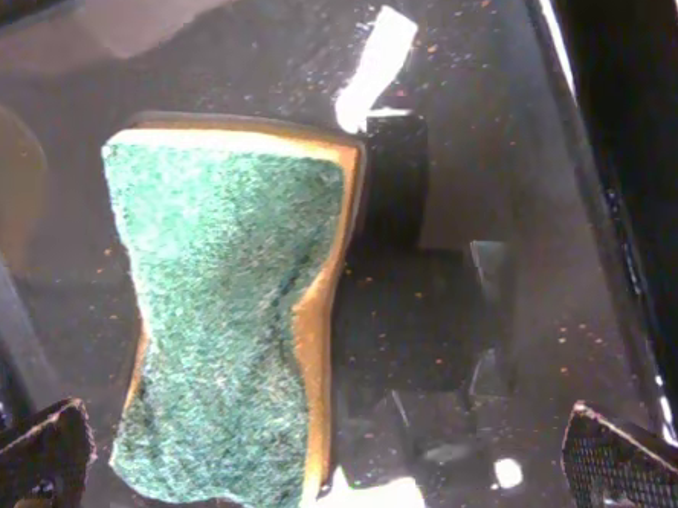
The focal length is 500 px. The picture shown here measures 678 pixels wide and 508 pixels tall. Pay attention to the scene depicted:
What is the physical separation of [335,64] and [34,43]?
0.264 ft

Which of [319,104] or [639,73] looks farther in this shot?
[319,104]

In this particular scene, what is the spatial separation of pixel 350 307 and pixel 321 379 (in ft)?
0.071

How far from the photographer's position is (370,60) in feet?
0.411

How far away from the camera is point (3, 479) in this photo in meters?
0.070

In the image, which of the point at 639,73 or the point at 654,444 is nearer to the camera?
the point at 654,444

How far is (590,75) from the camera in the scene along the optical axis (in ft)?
0.389

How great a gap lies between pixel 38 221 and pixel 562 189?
14.3cm

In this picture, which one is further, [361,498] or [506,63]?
[361,498]

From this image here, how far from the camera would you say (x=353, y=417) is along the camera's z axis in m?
0.143

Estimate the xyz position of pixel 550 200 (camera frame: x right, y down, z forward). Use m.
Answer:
(0.055, -0.014, 0.129)

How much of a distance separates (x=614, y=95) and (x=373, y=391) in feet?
0.314

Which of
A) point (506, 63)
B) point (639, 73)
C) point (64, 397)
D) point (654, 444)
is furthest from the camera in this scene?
point (64, 397)

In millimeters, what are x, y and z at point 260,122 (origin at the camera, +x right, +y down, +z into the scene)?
(-21, -34, 129)

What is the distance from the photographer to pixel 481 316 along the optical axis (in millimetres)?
136

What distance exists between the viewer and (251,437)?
119 mm

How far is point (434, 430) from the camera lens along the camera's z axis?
0.468 ft

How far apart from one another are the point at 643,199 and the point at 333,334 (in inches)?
3.29

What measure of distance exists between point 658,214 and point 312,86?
87 mm

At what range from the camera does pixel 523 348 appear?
0.137 metres

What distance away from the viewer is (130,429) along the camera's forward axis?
4.84 inches

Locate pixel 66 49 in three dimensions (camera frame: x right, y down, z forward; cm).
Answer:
(-7.2, -5.4, 12.8)

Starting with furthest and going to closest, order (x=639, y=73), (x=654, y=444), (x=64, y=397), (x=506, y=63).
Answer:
(x=64, y=397) > (x=506, y=63) > (x=639, y=73) > (x=654, y=444)
